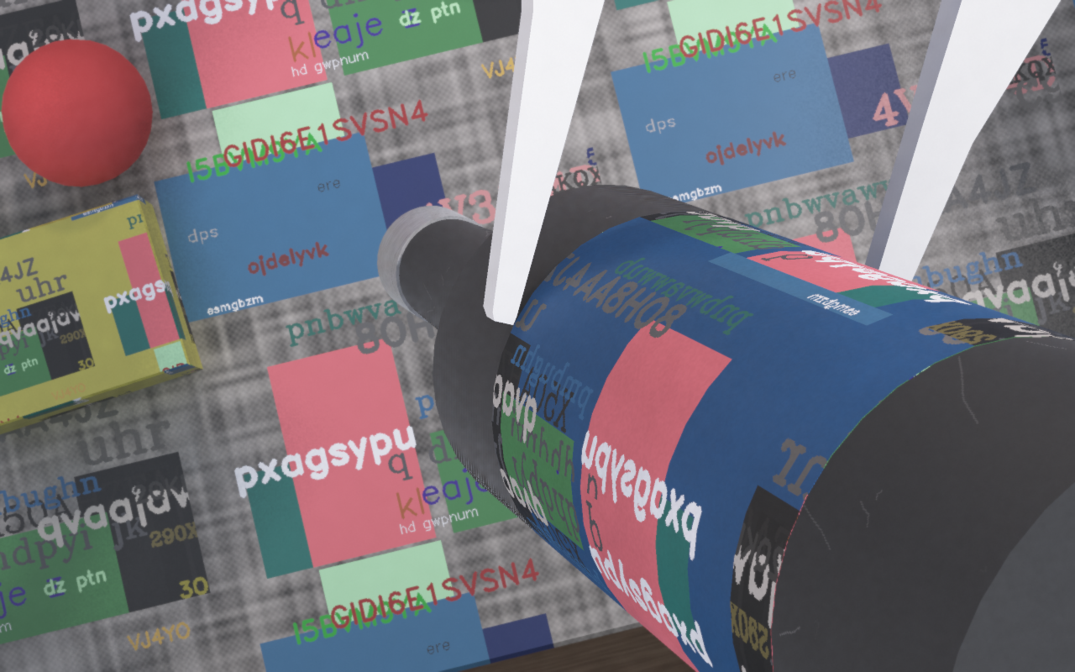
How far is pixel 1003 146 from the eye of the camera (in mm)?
725

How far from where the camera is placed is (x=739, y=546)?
0.845ft

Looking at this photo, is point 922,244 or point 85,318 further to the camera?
point 85,318

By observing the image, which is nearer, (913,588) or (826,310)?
(913,588)

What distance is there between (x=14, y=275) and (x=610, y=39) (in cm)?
25.3

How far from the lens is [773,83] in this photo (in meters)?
0.727

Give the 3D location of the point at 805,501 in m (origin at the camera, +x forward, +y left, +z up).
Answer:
(0.246, -0.037, -0.023)

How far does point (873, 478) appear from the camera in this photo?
237mm

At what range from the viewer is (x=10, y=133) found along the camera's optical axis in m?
0.680

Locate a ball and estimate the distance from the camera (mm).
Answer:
[76, 112], 669 mm

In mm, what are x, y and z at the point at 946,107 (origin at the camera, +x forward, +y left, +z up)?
(368, -84, 47)

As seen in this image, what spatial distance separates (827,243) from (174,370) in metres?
0.263

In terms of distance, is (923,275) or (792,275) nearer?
(792,275)

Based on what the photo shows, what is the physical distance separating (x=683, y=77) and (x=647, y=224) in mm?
394

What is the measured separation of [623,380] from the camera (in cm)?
30.1

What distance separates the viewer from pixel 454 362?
14.46 inches

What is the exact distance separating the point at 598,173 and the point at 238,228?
147mm

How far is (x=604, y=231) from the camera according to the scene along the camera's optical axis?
13.69 inches
